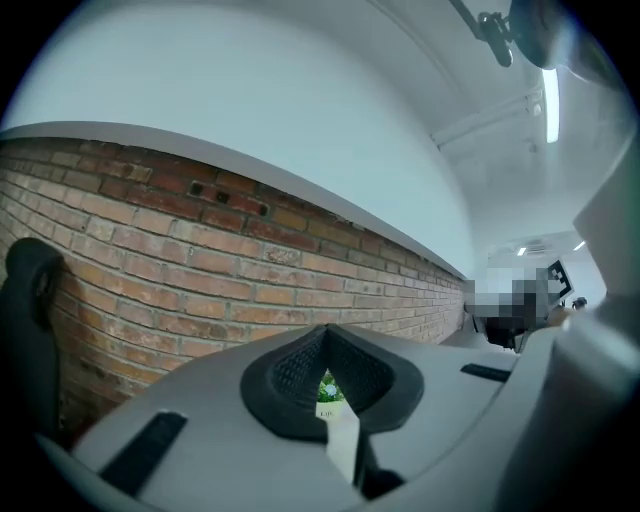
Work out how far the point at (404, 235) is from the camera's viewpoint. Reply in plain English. I'd estimate 562 mm.
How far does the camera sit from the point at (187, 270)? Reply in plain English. It's 298 mm away.
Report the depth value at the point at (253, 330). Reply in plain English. 366 mm or so.
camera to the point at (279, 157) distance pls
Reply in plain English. It's 297 mm away.
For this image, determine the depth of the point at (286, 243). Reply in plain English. Depth: 442 mm.
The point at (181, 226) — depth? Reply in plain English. Roughly 296 mm from the viewpoint.
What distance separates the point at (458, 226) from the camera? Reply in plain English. 1194 mm or so.
